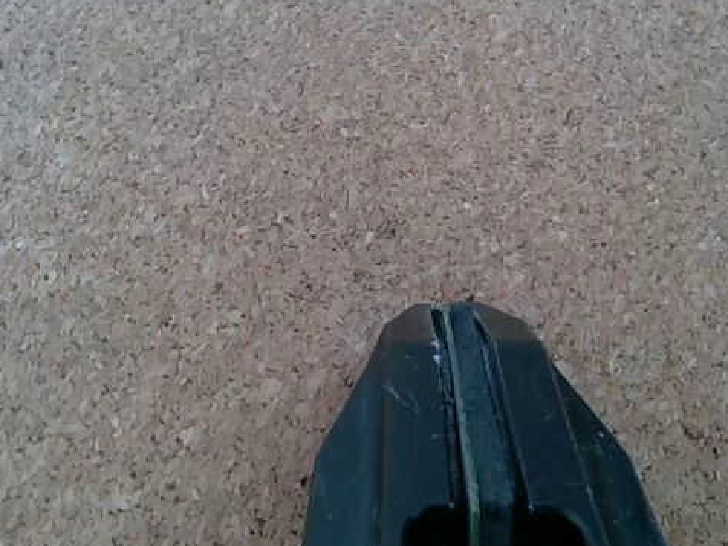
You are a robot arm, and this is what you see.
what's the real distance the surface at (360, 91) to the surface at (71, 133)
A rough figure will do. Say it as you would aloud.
six centimetres
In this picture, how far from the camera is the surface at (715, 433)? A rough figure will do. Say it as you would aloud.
ten centimetres
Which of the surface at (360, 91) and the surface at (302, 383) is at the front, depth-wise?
the surface at (302, 383)
